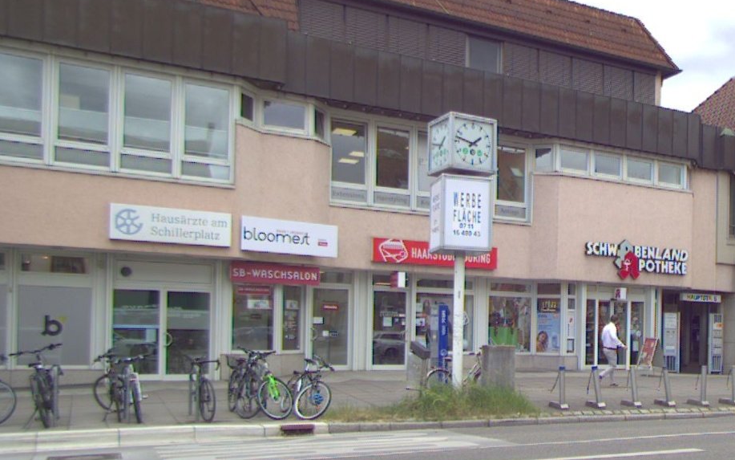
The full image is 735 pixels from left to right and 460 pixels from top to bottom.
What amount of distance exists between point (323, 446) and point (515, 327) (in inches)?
614

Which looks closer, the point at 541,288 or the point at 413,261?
the point at 413,261

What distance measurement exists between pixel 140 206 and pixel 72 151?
70.1 inches

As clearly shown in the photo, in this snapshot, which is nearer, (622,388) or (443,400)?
(443,400)

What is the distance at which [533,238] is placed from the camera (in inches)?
922

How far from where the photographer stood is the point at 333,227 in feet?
68.9

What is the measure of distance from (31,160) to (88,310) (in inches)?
132

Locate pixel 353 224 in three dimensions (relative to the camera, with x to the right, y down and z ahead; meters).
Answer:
(-0.31, -0.13, 21.88)

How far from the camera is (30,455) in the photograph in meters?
10.2

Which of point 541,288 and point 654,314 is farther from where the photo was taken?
point 541,288

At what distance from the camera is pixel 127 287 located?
23062 millimetres

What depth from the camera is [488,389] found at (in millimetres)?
14162

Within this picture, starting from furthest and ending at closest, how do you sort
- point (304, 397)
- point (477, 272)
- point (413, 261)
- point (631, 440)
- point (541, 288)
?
point (541, 288)
point (477, 272)
point (413, 261)
point (304, 397)
point (631, 440)

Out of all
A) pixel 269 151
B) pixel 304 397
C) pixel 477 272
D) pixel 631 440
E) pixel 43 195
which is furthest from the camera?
pixel 477 272

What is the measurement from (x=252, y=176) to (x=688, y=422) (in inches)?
480

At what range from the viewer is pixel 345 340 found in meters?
22.3

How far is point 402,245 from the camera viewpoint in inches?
870

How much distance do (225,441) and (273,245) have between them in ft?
29.9

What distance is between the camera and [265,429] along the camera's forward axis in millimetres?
12552

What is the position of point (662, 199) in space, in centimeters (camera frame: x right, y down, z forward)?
(949, -104, 2456)

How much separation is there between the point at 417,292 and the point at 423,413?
32.3 feet

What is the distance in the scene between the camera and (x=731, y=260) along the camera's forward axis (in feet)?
86.6

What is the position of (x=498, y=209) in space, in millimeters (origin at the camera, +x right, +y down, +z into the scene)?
(3937, -614, 23670)
